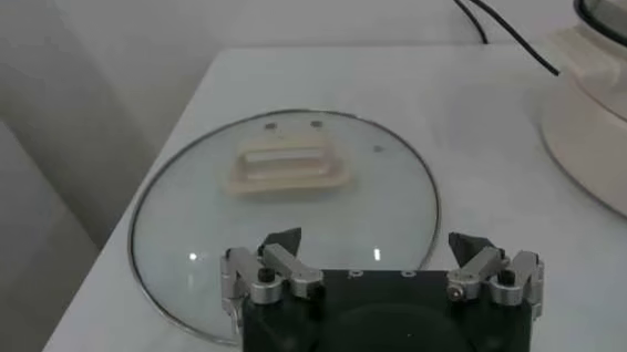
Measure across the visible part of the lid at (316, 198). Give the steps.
True span ≈ 28.2 cm
Edge pixels: (134, 275), (419, 155)
Span in pixels = √((419 − 134)² + (275 − 155)²) = 309 px
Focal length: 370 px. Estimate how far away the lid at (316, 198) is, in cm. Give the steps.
Distance = focal length × true span / span in pixels = 370 × 28.2 / 309 = 33.8 cm
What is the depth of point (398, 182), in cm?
36.6
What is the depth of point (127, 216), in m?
0.331
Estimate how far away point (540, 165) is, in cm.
39.4
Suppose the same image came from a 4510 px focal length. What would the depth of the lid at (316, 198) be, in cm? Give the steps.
Distance = focal length × true span / span in pixels = 4510 × 28.2 / 309 = 411.6 cm
